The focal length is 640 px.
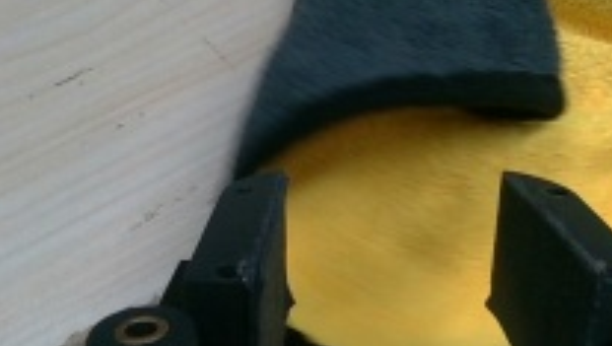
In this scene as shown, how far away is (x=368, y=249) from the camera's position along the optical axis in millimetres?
176

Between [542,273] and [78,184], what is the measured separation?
141 millimetres

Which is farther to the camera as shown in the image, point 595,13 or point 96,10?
point 96,10

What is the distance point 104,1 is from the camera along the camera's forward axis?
23.1 cm

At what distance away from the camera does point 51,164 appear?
190 millimetres

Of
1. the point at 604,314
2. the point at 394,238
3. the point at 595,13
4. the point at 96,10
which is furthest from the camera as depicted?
the point at 96,10

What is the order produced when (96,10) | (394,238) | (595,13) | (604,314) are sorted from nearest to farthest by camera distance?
(604,314)
(394,238)
(595,13)
(96,10)

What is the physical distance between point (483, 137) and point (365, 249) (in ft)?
0.161

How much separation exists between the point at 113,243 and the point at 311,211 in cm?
5.5

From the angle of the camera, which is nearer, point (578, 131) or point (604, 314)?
point (604, 314)

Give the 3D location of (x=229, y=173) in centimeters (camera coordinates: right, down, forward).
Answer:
(-2.2, 0.0, 19.1)

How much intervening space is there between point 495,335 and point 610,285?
97 mm

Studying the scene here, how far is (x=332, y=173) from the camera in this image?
0.616 feet

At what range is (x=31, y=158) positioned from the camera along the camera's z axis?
0.192 metres

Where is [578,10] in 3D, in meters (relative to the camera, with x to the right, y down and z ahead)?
(0.087, -0.052, 0.200)

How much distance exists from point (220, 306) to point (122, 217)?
0.115 m

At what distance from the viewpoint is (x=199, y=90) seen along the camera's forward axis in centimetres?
20.9

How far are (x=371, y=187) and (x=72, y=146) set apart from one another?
8.9 centimetres

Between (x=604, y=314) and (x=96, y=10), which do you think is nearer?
(x=604, y=314)

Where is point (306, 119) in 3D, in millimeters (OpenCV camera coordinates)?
(0, -15, 179)

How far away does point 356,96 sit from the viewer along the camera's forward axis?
175 mm

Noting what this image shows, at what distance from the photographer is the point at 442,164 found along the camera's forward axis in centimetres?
18.4

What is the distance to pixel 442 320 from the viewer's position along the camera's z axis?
0.166 meters
